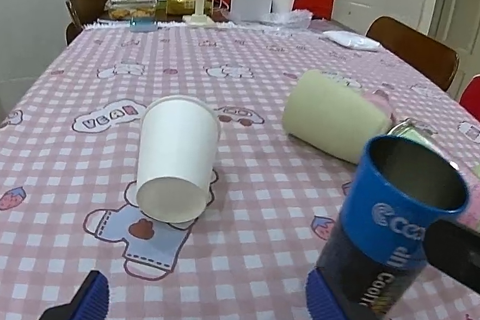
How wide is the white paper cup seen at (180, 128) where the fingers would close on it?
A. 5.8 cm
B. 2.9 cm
A.
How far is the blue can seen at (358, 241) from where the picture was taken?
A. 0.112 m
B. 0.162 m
B.
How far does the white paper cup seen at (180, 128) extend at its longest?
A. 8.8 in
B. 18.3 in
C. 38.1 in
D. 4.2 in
D.
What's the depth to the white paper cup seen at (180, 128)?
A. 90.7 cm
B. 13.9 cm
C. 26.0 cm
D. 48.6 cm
C.
